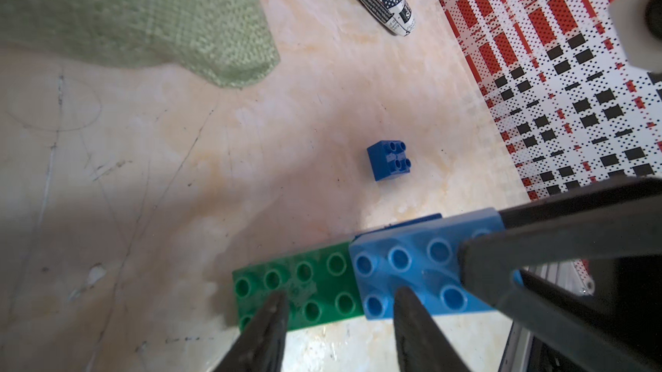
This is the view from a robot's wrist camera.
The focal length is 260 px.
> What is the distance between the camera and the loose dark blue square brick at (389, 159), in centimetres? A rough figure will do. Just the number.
23
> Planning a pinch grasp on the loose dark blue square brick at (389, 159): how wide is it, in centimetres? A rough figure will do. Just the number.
4
